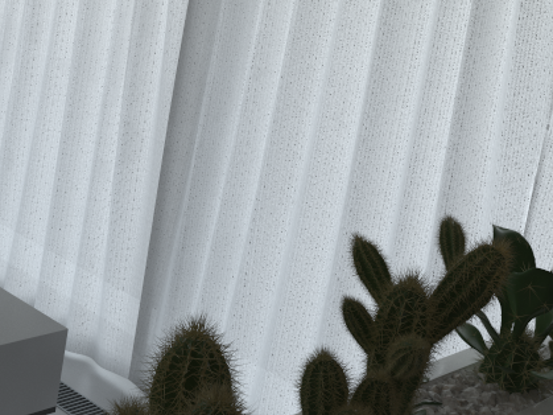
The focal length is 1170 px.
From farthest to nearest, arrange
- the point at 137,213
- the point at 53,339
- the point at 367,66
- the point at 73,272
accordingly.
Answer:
the point at 73,272, the point at 137,213, the point at 367,66, the point at 53,339

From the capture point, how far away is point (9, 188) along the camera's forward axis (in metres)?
3.85

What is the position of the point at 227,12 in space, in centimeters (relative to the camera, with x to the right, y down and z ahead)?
(-13, -51, 307)

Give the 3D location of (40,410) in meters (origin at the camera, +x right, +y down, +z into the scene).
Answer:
(-0.53, 0.45, 2.68)

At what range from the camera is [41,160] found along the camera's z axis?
374cm

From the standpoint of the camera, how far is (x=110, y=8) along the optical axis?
3.50m

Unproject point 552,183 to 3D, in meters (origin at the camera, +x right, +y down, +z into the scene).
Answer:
(0.59, -0.06, 2.61)

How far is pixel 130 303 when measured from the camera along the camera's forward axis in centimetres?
355

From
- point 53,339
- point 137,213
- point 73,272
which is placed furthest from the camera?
point 73,272

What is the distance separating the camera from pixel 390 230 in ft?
9.61

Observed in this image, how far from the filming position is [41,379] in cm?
265

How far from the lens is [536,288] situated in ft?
5.28

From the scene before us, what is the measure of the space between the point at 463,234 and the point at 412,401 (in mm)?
201

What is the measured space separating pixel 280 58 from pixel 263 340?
2.46ft

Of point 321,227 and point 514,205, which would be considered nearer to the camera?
point 514,205

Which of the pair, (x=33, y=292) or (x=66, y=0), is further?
(x=33, y=292)

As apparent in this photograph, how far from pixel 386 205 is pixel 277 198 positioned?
315 mm

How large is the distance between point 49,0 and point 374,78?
4.35 ft

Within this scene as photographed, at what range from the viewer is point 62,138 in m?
3.60

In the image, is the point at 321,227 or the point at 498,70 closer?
the point at 498,70

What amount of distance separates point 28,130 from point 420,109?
153 centimetres

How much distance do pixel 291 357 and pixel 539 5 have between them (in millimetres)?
1137

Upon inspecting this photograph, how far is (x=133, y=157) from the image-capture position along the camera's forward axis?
3457 mm
